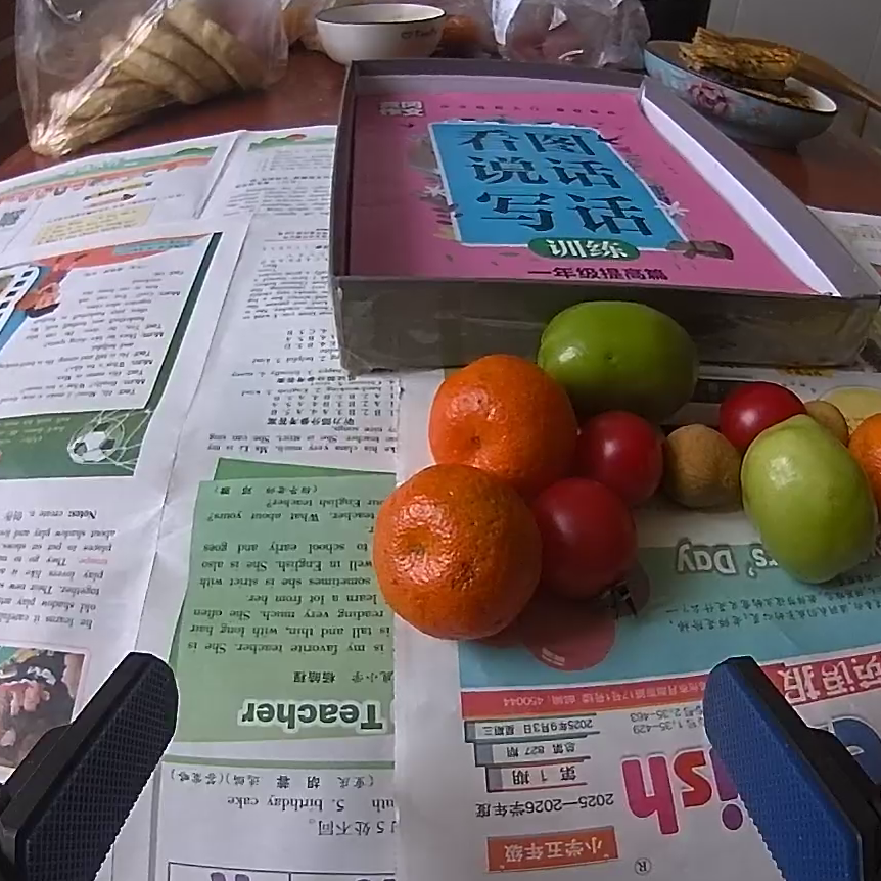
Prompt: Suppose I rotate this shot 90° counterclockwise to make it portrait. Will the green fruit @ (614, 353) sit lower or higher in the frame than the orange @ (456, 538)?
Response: Higher

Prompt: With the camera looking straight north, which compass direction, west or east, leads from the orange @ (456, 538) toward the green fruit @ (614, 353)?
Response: East

